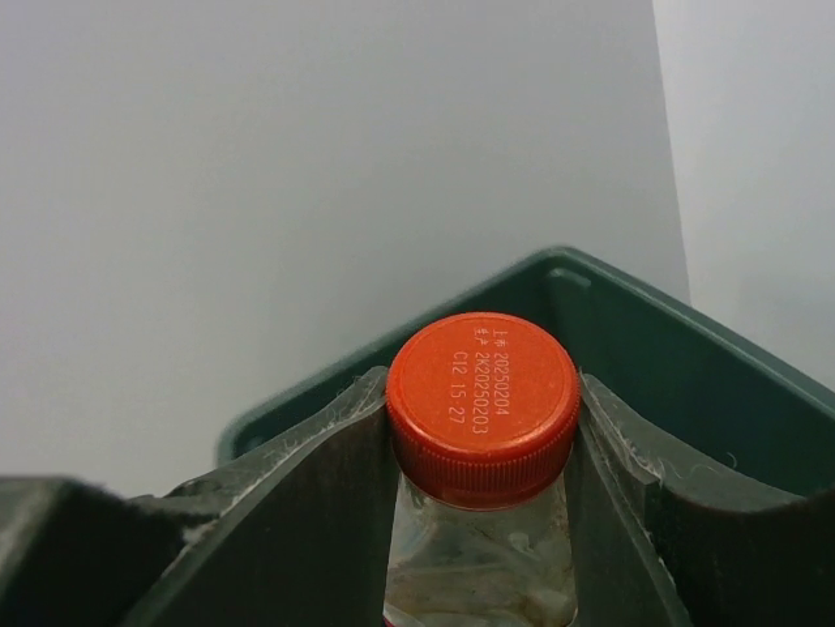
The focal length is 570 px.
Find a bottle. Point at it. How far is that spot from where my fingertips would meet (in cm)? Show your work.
Where the fingertips would meet: at (481, 382), depth: about 14.9 cm
Bottle: at (483, 395), depth: about 10.8 cm
Forward = object depth - fingertip depth = 10.8 - 14.9 = -4.1 cm
Right of the fingertips: about 0.1 cm
Down from the fingertips: about -0.3 cm
Distance = sqrt(forward^2 + right^2 + down^2) = sqrt((-4.1)^2 + 0.1^2 + (-0.3)^2) = 4.1 cm
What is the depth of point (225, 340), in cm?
42.6
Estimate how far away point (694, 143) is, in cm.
51.5
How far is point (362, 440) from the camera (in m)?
0.099
